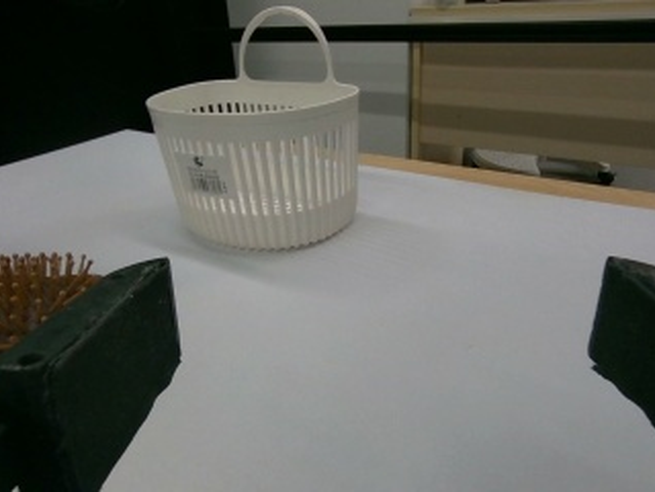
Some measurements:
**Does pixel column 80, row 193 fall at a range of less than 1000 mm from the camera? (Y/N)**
Y.

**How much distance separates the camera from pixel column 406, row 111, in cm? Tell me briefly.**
The camera sees pixel column 406, row 111 at a depth of 147.3 cm.

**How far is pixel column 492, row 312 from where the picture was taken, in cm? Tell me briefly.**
Pixel column 492, row 312 lies at roughly 24.7 cm from the camera.

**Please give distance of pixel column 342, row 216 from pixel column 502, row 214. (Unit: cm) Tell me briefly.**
Measured in 3D, the distance from pixel column 342, row 216 to pixel column 502, row 214 is 13.1 cm.

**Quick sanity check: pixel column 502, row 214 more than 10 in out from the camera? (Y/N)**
Y.

